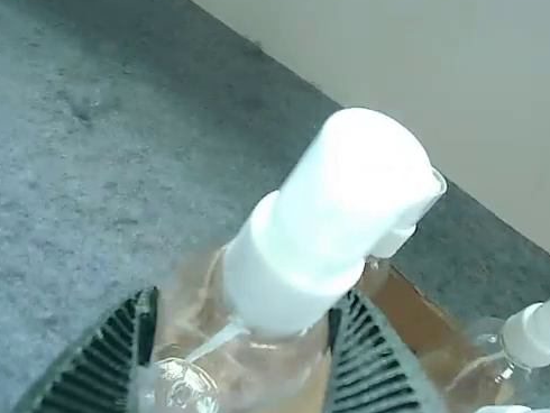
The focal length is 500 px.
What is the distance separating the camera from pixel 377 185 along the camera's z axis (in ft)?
0.28

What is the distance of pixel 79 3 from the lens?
41.0 centimetres

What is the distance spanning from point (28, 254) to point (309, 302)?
227 mm

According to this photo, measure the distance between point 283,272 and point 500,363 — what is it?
0.539 ft

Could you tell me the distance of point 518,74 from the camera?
35.1 cm

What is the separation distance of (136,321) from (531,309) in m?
0.17

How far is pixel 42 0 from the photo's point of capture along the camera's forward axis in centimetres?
39.9

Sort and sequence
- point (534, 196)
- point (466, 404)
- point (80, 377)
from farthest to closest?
point (534, 196) > point (466, 404) > point (80, 377)

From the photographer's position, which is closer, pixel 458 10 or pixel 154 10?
pixel 458 10

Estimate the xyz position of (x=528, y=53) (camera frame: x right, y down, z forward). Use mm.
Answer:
(167, -101, 340)

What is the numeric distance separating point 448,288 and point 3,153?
31.1cm

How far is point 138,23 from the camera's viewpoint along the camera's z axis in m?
0.42

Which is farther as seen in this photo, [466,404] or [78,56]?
[78,56]

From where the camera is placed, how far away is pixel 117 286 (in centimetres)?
28.4

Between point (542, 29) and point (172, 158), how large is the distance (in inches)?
10.02

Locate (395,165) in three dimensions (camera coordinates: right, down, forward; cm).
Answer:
(2.1, -0.7, 8.8)

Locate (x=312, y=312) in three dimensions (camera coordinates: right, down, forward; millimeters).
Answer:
(8, 22, 106)

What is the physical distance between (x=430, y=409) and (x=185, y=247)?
24.2cm

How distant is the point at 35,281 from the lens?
0.887ft

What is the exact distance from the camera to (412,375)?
93mm

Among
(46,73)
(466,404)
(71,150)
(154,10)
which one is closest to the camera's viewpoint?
(466,404)

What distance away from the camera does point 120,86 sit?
373 mm
